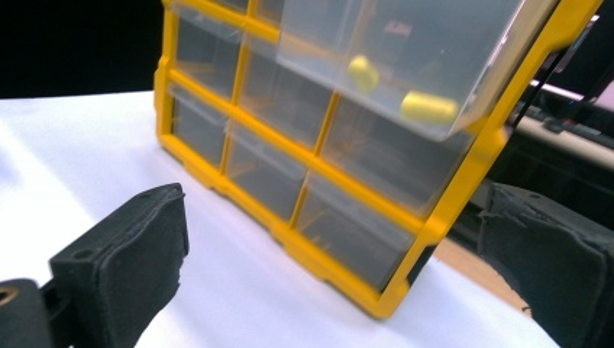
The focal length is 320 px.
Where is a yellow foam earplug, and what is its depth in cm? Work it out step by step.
Location: (364, 73)
Edges: (353, 58), (374, 89)
Span in the image = √((374 − 353)² + (89 − 58)²) = 37 px
Physical span ≈ 2.0 cm
Depth = focal length × physical span / span in the image = 320 × 2.0 / 37 = 17.3 cm
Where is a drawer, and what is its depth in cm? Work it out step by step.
Location: (365, 242)
Edges: (304, 204), (398, 265)
Span in the image = √((398 − 304)² + (265 − 204)²) = 112 px
Physical span ≈ 11.0 cm
Depth = focal length × physical span / span in the image = 320 × 11.0 / 112 = 31.4 cm
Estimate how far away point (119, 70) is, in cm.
109.0
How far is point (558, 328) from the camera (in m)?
0.069
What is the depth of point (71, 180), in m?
0.358
